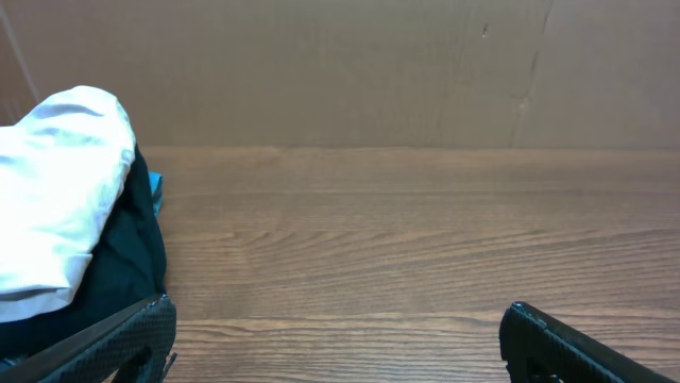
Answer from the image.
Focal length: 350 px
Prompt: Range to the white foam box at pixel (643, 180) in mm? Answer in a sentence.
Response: I can't tell, because I don't see any white foam box.

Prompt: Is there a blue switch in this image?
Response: No.

